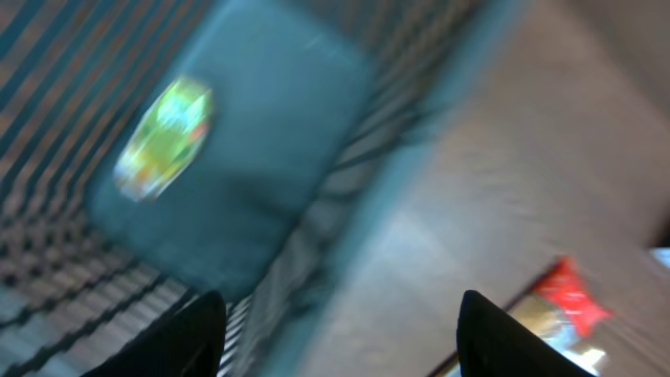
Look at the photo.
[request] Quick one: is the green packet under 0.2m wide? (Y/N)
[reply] Y
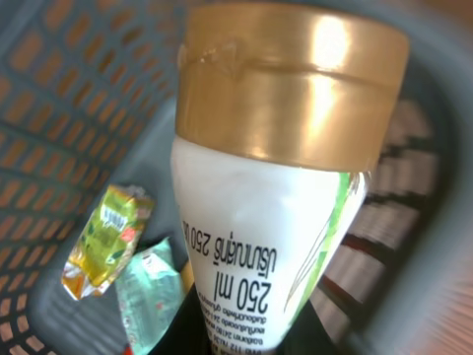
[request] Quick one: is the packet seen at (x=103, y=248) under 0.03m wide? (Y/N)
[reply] N
